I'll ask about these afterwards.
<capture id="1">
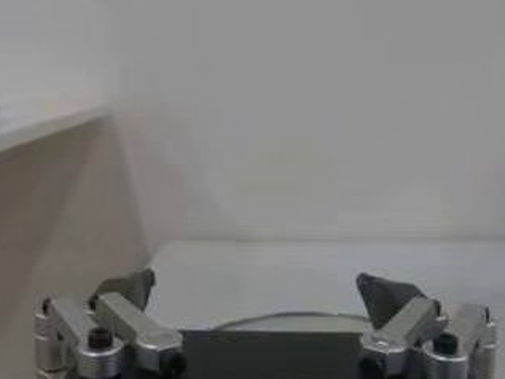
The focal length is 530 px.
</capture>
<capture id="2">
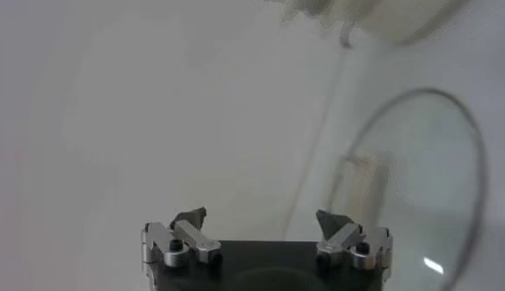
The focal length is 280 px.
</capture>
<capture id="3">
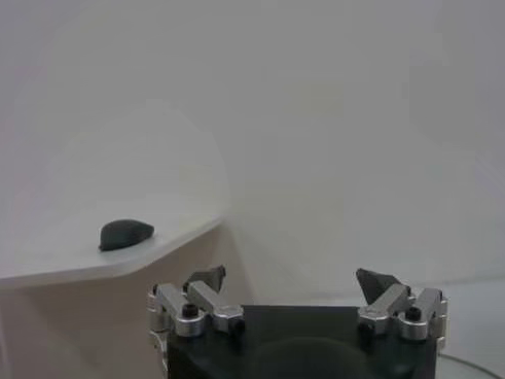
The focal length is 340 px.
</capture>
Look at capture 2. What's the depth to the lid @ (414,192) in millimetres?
289 mm from the camera.
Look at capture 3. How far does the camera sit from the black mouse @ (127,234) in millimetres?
I'd estimate 546 mm.
